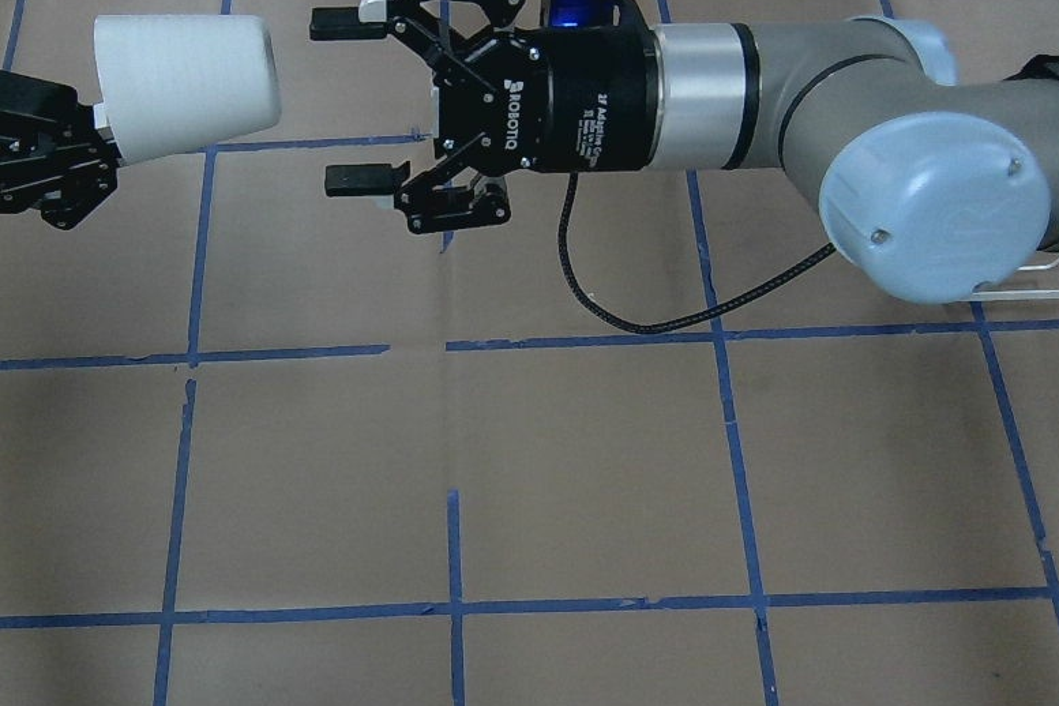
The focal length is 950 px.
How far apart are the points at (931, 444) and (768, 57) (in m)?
0.497
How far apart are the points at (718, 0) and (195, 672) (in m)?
0.859
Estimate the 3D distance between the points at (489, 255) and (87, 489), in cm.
42.7
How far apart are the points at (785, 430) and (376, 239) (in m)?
0.420
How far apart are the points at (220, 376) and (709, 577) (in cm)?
46.7
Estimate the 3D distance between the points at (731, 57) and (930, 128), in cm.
12.0
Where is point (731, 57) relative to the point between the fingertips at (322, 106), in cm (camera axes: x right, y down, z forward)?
20.6, -1.6, -3.2
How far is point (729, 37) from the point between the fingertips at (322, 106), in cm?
21.1
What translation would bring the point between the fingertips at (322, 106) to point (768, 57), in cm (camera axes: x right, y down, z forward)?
22.4, -1.6, -3.3
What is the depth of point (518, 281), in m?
0.907
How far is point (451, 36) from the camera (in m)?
0.491
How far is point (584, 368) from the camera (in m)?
0.868
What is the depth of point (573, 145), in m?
0.483
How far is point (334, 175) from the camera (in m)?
0.535
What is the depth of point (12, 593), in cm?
80.6
